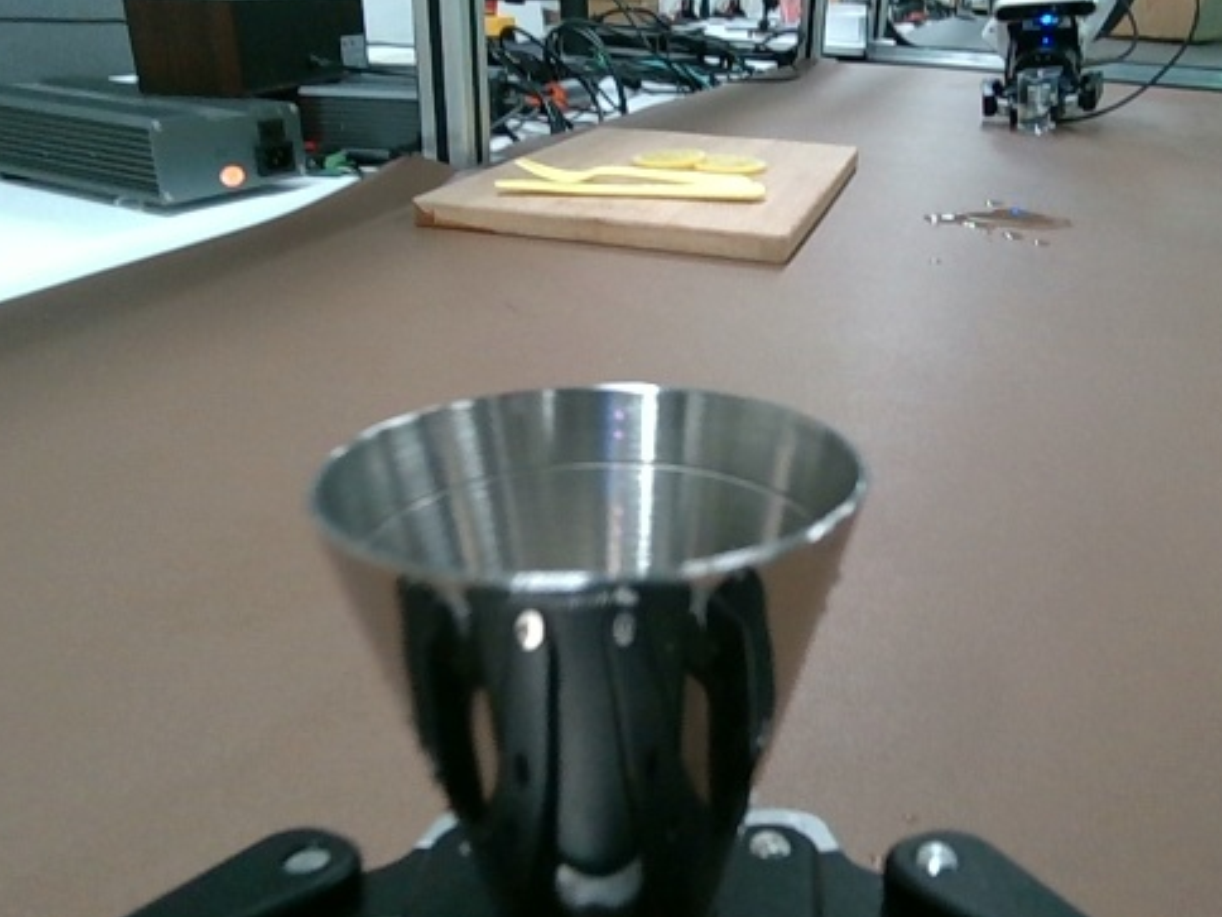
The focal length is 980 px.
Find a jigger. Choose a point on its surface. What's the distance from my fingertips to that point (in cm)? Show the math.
Where the fingertips would meet: at (641, 769), depth: about 16.4 cm
Jigger: at (518, 579), depth: about 7.7 cm
Forward = object depth - fingertip depth = 7.7 - 16.4 = -8.7 cm
Right of the fingertips: about -0.4 cm
Down from the fingertips: about -4.8 cm
Straight-line distance = sqrt(forward^2 + right^2 + down^2) = sqrt((-8.7)^2 + (-0.4)^2 + (-4.8)^2) = 9.9 cm
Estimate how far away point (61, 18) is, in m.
2.027
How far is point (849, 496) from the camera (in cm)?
9.6
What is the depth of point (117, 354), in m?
0.407
